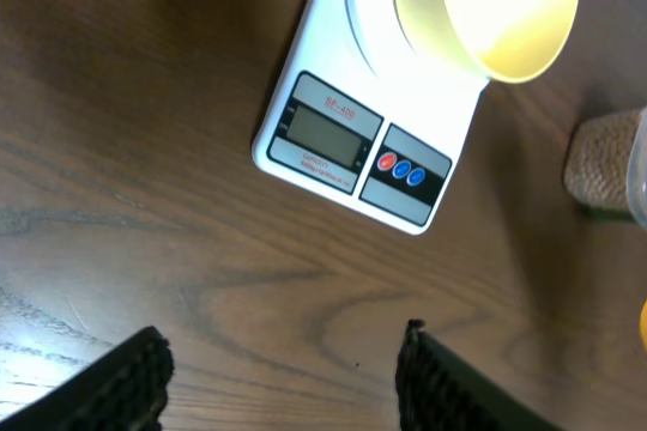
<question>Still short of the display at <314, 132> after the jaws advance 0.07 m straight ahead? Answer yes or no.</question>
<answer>yes</answer>
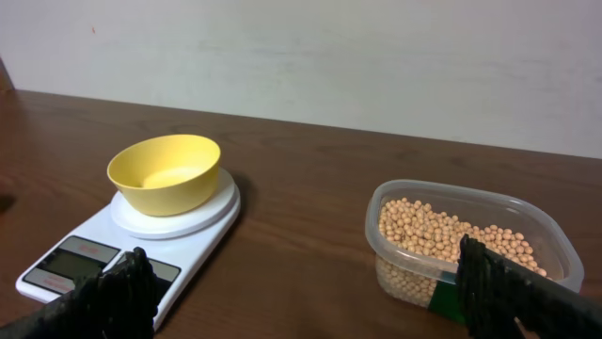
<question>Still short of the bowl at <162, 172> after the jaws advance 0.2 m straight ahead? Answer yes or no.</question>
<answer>yes</answer>
